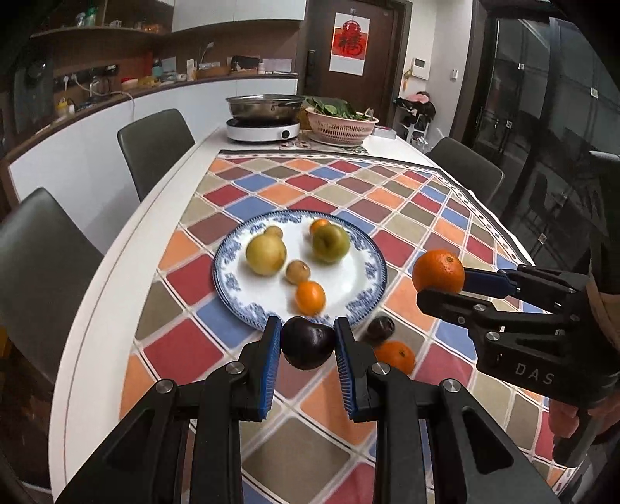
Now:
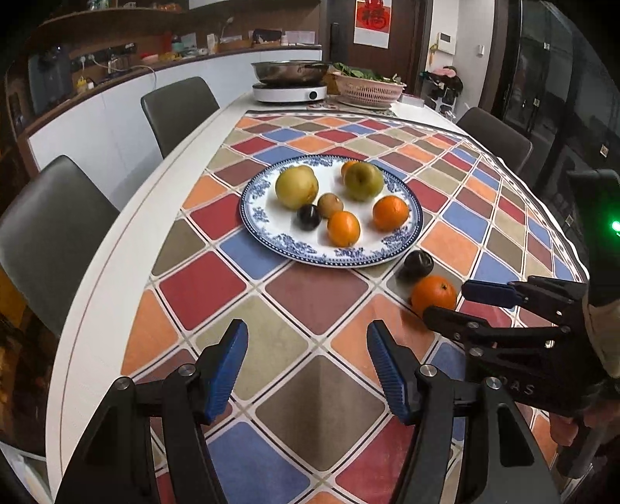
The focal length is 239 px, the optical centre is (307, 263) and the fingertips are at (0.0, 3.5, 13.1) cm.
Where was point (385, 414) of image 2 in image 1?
[350, 461]
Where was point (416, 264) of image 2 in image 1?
[378, 331]
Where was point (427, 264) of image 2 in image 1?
[388, 329]
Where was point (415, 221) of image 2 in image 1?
[380, 282]
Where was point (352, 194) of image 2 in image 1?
[319, 257]
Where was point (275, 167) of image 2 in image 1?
[246, 225]
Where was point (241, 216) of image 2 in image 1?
[214, 283]
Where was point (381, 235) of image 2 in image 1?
[346, 300]
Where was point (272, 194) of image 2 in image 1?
[243, 258]
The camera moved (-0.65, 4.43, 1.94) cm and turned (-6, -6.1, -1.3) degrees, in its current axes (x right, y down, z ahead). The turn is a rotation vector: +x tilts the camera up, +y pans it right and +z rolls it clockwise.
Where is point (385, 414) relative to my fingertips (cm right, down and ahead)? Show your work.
In image 1: (350, 461)
Lens distortion: too large to triangulate
Estimated depth: about 13.9 cm
Right of the camera: about 5.5 cm
Down from the camera: about 10.8 cm
Offset = (right, down, depth) - fingertips = (5.5, 10.8, 13.9) - (0.0, 3.5, 13.1) = (5.5, 7.3, 0.8) cm
Between the fingers? no
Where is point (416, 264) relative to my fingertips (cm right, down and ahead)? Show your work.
In image 1: (378, 331)
Lens distortion: too large to triangulate
Estimated depth: about 19.8 cm
Right of the camera: about 9.7 cm
Down from the camera: about 0.1 cm
Offset = (right, down, depth) - fingertips = (9.7, 0.1, 19.8) - (0.0, 3.5, 13.1) = (9.7, -3.4, 6.7) cm
Between the fingers? no
